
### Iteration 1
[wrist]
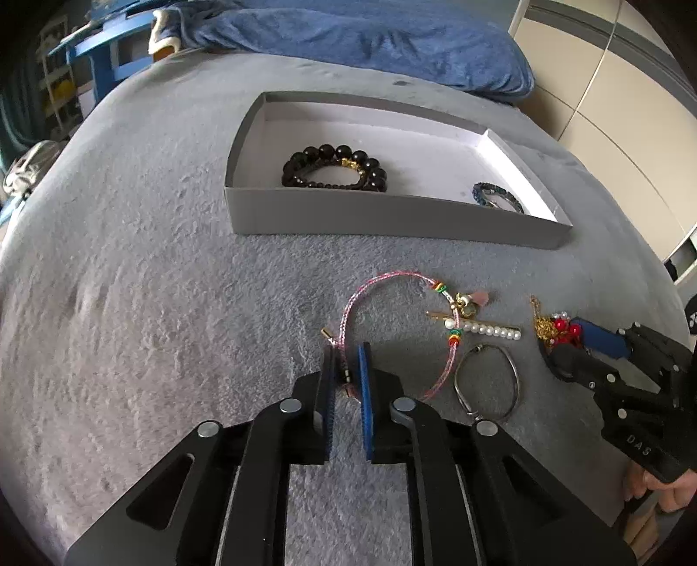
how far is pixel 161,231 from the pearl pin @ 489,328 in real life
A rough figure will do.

Around 215 millimeters.


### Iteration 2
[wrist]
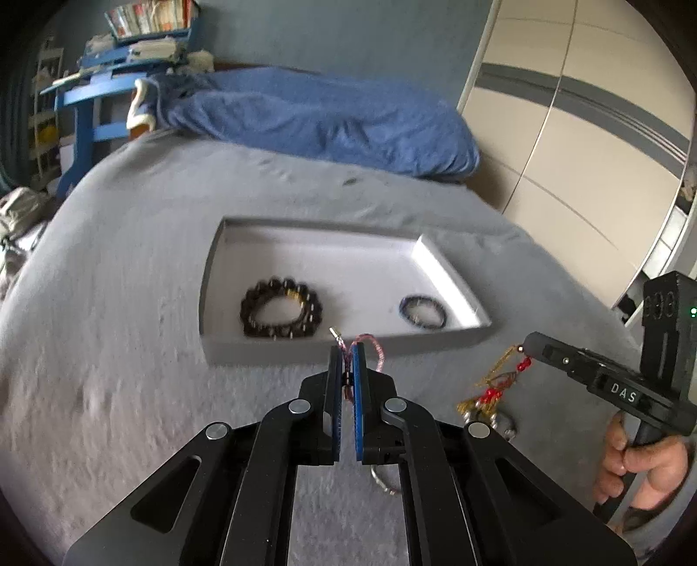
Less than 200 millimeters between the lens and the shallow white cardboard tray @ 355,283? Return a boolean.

False


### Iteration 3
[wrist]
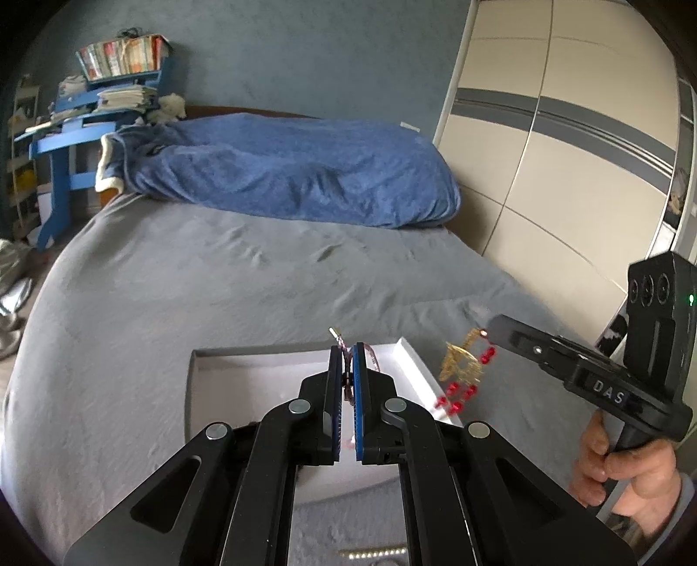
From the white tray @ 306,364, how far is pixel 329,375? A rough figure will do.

Approximately 262 millimeters.

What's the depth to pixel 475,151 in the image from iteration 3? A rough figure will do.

Somewhere near 1481 millimeters.

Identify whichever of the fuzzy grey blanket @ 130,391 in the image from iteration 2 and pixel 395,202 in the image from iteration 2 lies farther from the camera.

The more distant is pixel 395,202 in the image from iteration 2.

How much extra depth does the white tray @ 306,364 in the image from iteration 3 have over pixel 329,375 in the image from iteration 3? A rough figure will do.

That's about 247 millimeters.

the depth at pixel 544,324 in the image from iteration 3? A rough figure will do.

I'd say 596 millimeters.

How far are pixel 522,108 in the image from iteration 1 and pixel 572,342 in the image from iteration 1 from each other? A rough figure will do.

Roughly 1814 millimeters in a straight line.

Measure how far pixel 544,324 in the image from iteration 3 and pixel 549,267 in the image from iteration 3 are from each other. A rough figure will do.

It's about 722 millimeters.

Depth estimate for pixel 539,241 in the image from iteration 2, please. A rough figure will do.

Its depth is about 1187 millimeters.

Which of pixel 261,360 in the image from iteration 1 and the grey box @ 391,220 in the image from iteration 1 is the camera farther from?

I'd go with the grey box @ 391,220 in the image from iteration 1.

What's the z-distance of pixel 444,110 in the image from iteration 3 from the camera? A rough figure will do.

It's 1624 millimeters away.

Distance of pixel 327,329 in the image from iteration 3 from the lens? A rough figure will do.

The camera is 423 millimeters from pixel 327,329 in the image from iteration 3.

